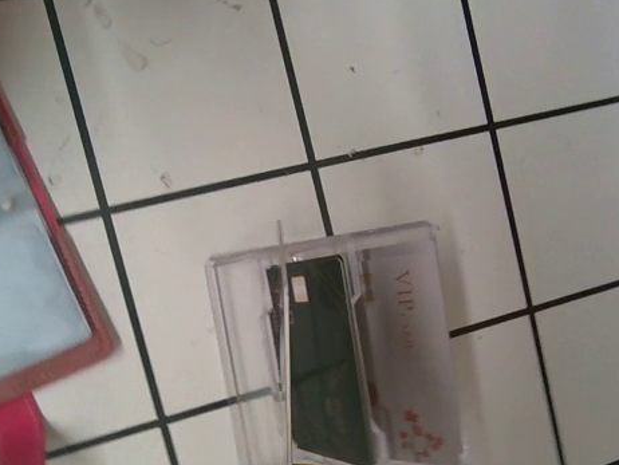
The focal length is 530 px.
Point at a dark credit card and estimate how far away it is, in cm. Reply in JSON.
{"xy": [330, 425], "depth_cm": 22.7}
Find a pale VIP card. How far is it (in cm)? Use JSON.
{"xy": [402, 311], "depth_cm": 21.0}
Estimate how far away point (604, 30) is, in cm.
28.7
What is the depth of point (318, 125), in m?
0.256
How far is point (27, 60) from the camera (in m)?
0.229
